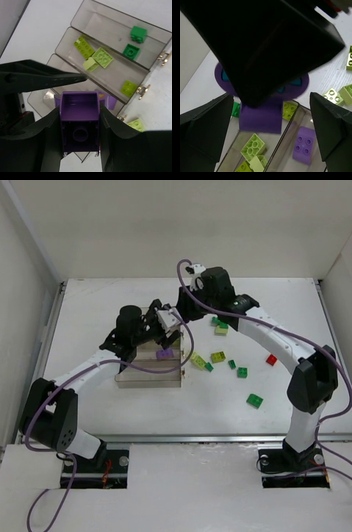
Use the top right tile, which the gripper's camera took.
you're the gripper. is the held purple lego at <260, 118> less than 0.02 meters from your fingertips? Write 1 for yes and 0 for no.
0
